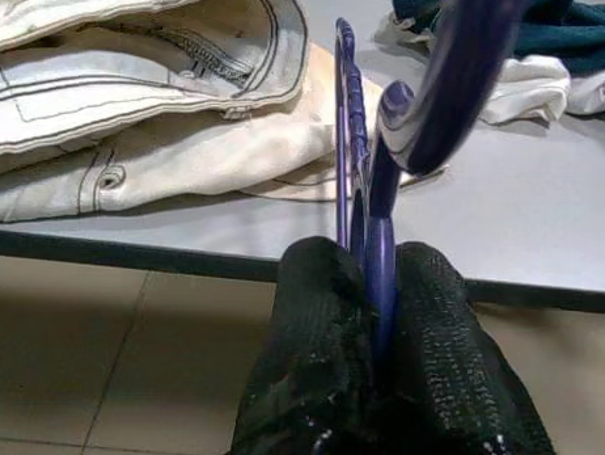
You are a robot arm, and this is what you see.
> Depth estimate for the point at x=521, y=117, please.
around 401 mm
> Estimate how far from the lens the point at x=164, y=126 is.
around 272 mm
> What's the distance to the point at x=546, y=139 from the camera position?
around 385 mm
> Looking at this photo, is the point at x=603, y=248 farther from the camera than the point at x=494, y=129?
no
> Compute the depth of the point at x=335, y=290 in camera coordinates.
around 72 mm
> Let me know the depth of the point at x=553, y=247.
around 288 mm
